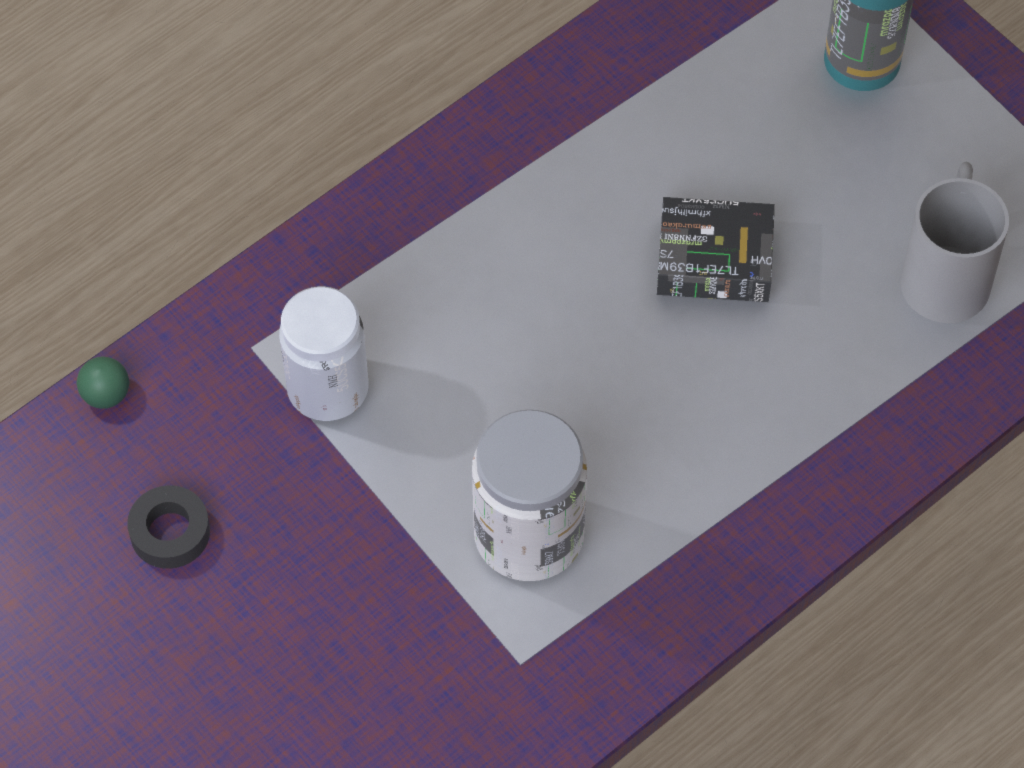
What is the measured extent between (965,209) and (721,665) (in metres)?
0.406

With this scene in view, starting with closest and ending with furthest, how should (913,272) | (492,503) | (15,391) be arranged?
(492,503) → (913,272) → (15,391)

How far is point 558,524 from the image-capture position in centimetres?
208.4

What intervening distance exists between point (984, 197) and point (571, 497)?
413 mm

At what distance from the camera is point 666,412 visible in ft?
7.313

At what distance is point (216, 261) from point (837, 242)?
3.951 ft

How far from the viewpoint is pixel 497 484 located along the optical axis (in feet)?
6.747

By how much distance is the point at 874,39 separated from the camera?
7.575ft

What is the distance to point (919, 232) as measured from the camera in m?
2.193

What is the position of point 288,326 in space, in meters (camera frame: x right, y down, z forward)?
(-0.163, -0.042, 2.144)

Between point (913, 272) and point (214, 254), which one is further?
point (214, 254)

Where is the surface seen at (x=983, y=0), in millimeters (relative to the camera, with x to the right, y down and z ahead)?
(567, -461, 3525)

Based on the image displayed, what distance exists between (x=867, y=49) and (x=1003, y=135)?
0.438ft

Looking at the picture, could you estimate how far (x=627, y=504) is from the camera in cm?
219.1

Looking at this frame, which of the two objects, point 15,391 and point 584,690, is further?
point 15,391

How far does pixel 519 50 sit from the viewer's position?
11.454 feet

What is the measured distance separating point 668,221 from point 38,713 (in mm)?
610

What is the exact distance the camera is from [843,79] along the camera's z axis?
2.367 m

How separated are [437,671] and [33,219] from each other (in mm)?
1402

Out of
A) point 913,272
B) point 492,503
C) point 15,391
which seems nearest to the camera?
point 492,503

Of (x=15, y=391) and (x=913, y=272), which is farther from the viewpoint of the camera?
(x=15, y=391)

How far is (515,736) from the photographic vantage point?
210.4 centimetres

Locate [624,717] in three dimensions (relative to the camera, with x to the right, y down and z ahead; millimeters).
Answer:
(81, 240, 2111)
